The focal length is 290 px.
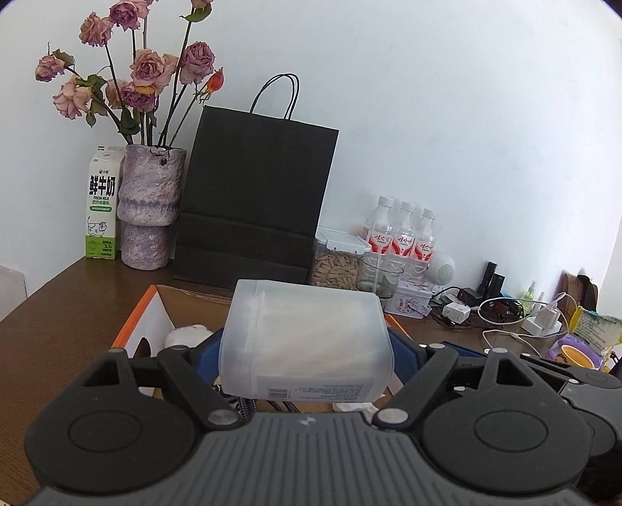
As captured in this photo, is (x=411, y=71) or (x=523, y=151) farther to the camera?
(x=523, y=151)

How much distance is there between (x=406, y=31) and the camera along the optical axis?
0.523 m

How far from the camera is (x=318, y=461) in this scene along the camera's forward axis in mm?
46

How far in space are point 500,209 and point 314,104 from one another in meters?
0.603

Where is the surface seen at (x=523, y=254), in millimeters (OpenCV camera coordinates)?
(719, -19, 782)

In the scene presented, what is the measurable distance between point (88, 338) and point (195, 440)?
1.194 feet

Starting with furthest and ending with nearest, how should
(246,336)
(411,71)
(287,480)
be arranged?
(411,71) > (246,336) > (287,480)

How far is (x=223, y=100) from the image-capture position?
53.3cm

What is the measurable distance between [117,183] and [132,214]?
0.089 meters

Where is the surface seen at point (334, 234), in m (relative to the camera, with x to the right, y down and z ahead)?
(0.052, -0.053, 0.606)

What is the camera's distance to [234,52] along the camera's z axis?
50.0 centimetres

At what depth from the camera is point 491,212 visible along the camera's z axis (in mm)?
713

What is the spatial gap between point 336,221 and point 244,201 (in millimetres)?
235

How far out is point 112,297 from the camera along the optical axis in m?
0.398

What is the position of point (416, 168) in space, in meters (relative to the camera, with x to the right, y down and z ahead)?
(0.260, -0.222, 0.643)

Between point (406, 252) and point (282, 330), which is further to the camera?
point (406, 252)

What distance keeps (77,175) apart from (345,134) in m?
0.654

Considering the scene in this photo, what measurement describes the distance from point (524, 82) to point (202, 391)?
1.063 metres

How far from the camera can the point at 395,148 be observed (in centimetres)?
62.1

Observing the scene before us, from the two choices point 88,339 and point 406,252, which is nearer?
point 88,339

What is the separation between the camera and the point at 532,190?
0.713 m

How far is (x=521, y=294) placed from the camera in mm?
839

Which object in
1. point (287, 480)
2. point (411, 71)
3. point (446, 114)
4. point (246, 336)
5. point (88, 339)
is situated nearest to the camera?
point (287, 480)
